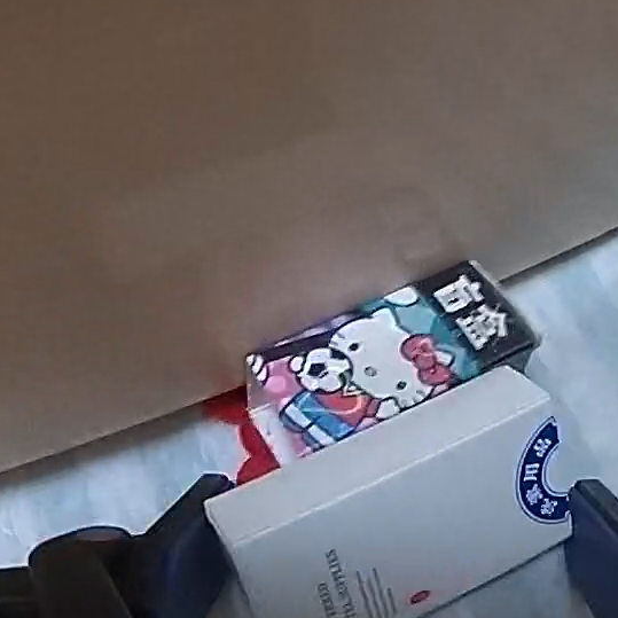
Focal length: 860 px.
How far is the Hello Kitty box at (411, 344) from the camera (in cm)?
16.3
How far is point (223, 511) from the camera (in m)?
0.12
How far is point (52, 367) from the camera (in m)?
0.13
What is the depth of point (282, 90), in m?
0.11
